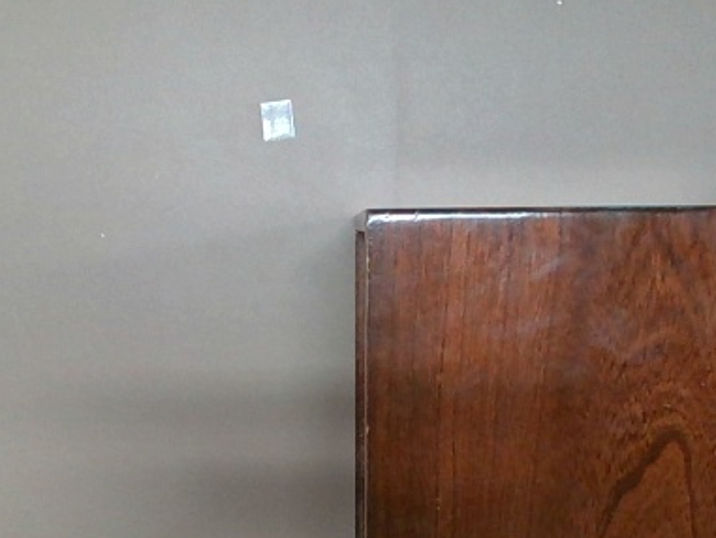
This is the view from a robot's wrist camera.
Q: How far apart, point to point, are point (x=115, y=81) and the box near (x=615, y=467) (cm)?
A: The distance is about 44.5 centimetres.
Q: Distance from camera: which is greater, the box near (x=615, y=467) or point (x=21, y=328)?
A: Point (x=21, y=328) is the farther one.
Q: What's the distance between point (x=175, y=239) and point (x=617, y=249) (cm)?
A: The distance is about 33.7 centimetres.
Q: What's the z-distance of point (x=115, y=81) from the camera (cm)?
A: Roughly 56.4 centimetres from the viewpoint.
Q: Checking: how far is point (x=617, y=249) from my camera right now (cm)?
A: I'd estimate 37.7 centimetres.
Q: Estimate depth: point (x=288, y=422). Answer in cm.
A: 58.4 centimetres or so.
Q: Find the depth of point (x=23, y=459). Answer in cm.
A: Close to 57.4 centimetres.
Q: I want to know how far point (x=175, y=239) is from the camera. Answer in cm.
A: Somewhere near 57.3 centimetres.
